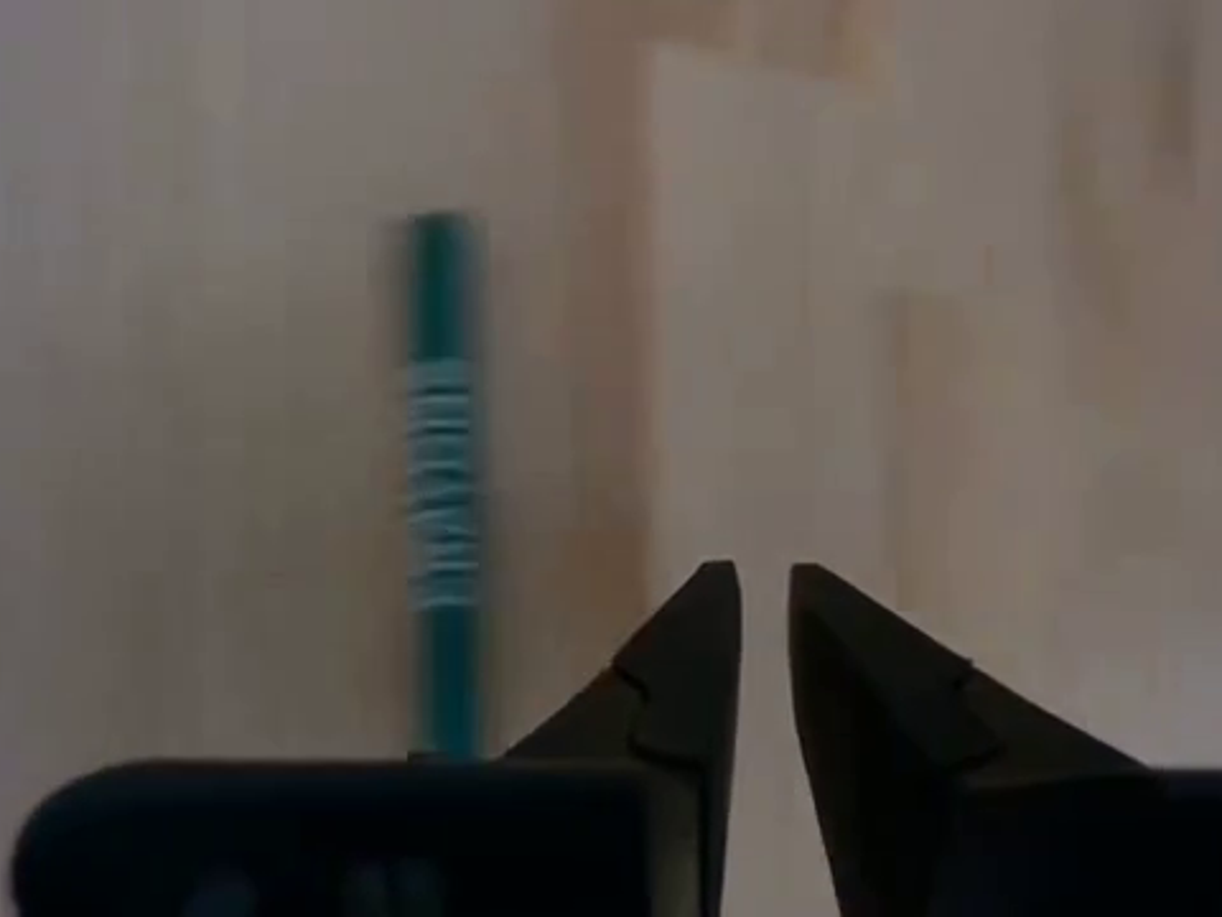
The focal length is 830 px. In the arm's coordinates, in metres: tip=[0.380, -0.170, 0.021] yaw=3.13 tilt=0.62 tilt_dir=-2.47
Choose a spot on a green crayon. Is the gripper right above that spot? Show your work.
Green crayon: pixel (441, 485)
Where the gripper would land: (667, 587)
Gap right in the picture ≈ -0.036 m
Gap up in the picture ≈ 0.017 m
Picture right, in the arm's axes = (cos(yaw), sin(yaw)) = (cos(3.13), sin(3.13)) = (-1.000, 0.012)
Picture up, in the arm's axes = (-sin(yaw), cos(yaw)) = (-0.012, -1.000)
Move = gap right * picture right + gap up * picture up = -0.036 * (-1.000, 0.012) + 0.017 * (-0.012, -1.000) = (0.036, -0.017) m
New position = tip + move = (0.380, -0.170) + (0.036, -0.017) = (0.416, -0.187) m
Distance to move = sqrt(0.036^2 + (-0.017)^2) = 0.040 m
Lined up (within 0.02 m)? 0.040 >= 0.02, so no
